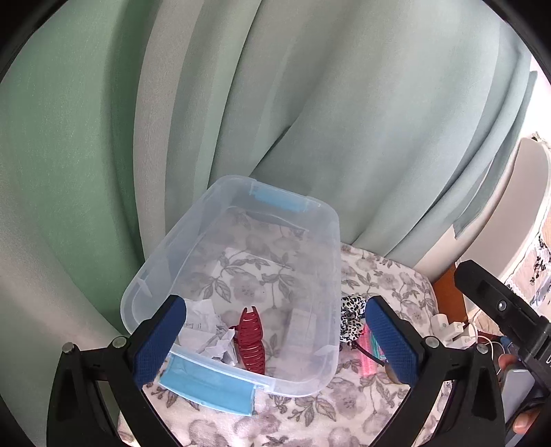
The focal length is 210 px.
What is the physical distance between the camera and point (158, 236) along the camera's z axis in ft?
0.891

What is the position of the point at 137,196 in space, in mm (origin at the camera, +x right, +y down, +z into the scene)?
(-172, -50, 224)

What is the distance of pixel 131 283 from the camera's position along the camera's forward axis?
172 millimetres

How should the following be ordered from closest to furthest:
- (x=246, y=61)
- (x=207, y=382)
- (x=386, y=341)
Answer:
(x=386, y=341) → (x=207, y=382) → (x=246, y=61)

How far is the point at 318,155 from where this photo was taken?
0.379m

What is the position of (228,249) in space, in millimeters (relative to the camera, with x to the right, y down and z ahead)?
(-99, 27, 454)

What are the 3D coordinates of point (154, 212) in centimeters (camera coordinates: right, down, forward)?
(-15.6, -3.1, 24.3)

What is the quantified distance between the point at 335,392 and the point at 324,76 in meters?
0.523

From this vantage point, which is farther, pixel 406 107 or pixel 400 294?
pixel 400 294

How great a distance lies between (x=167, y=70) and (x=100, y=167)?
0.498 ft

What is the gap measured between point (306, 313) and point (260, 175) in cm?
29.7

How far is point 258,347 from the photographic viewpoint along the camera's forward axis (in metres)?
0.276

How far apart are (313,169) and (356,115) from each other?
142mm

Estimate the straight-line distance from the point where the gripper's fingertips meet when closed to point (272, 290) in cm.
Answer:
28.1

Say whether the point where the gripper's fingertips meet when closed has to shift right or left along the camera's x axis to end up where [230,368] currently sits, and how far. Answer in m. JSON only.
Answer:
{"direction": "left", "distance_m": 0.036}

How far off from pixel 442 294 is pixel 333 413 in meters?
0.478

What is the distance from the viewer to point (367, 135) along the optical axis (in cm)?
32.4

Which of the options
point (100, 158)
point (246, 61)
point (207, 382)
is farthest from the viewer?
point (246, 61)

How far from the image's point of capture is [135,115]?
16.2 centimetres

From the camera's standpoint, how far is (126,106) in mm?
178

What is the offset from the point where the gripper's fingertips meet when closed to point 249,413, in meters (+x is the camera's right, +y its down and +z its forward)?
(-0.022, 0.123, 0.009)

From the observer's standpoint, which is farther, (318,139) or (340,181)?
(340,181)

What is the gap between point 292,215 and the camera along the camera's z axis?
38.8 cm

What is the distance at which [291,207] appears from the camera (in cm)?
37.9

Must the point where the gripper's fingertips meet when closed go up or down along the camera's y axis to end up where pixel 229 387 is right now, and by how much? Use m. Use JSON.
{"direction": "down", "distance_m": 0.103}

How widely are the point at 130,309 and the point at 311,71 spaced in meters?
0.422

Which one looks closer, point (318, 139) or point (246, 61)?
point (246, 61)
